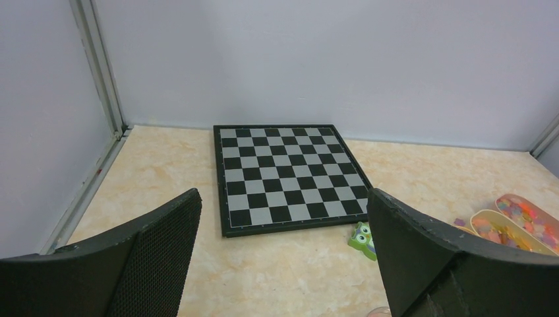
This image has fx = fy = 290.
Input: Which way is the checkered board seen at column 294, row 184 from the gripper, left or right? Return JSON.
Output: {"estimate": "right"}
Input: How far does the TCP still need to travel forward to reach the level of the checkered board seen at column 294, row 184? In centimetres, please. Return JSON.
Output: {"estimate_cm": 24.9}
